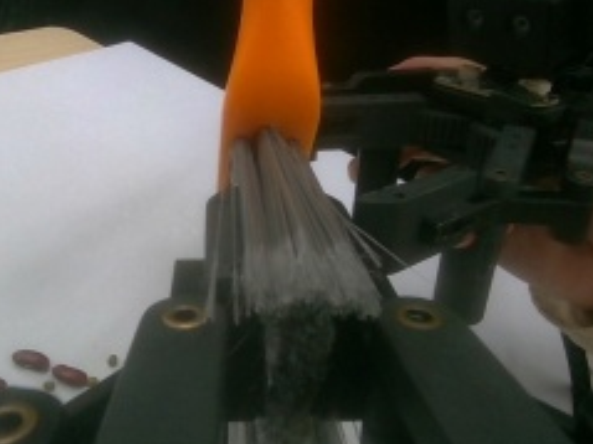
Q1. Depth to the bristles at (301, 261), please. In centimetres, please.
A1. About 7.6 centimetres.

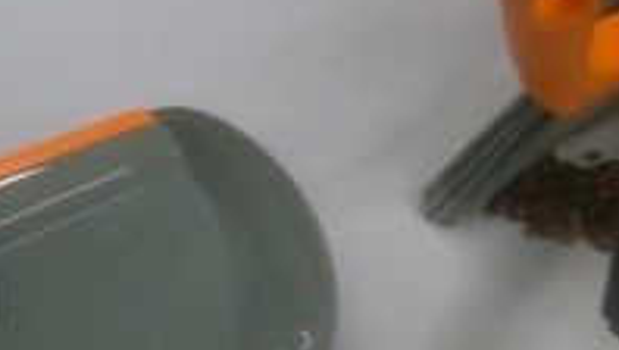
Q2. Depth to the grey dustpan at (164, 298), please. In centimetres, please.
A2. About 20.5 centimetres.

